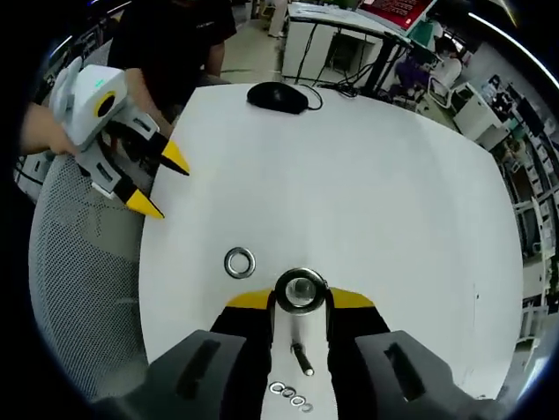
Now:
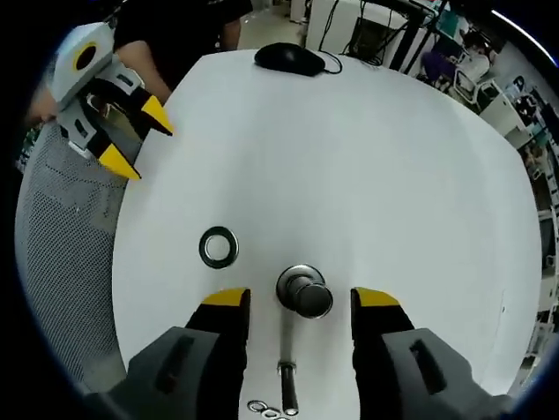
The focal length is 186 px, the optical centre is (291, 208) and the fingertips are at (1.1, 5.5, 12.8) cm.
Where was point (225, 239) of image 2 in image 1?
[245, 256]
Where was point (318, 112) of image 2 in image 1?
[305, 150]
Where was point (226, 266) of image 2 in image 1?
[246, 276]
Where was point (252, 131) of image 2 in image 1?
[254, 170]
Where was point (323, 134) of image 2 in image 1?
[310, 170]
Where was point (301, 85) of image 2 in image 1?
[289, 123]
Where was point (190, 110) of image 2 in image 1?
[196, 147]
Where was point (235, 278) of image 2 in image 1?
[254, 284]
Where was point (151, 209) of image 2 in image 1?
[174, 238]
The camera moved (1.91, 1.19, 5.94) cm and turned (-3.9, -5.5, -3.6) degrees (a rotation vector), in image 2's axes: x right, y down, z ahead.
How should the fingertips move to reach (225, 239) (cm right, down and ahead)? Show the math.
In image 1: (245, 256)
Lens distortion: small
With the camera's turn undone = (245, 256) rotated by (3.9, 5.5, 3.6) degrees = (262, 240)
Shift in x = 262 − 225 = 37 px
Pixels from centre = 262 − 291 = -29 px
Depth = (focal length × move right − pixels from centre × move ahead) / shift = (186 × 1.91 − (-29) × 5.94) / 37 = (355.26 − (-172.26)) / 37 = 527.52 / 37 = 14.3 cm
Right of the camera ≈ -5.3 cm
Down from the camera ≈ 2.5 cm
From the fingertips = (right, down, depth) − fingertips = (-5.3, 2.5, 14.3) − (1.1, 5.5, 12.8) = (-6.4, -3.0, 1.5) cm
Is that point where the fingertips would close? no
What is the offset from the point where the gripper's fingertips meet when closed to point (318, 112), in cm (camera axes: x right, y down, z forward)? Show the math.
In image 1: (305, 150)
Lens distortion: too large to triangulate
Depth ≈ 20.0 cm
Right of the camera ≈ 3.2 cm
Down from the camera ≈ -11.5 cm
From the fingertips = (right, down, depth) − fingertips = (3.2, -11.5, 20.0) − (1.1, 5.5, 12.8) = (2.1, -17.0, 7.2) cm
Is that point where the fingertips would close? no
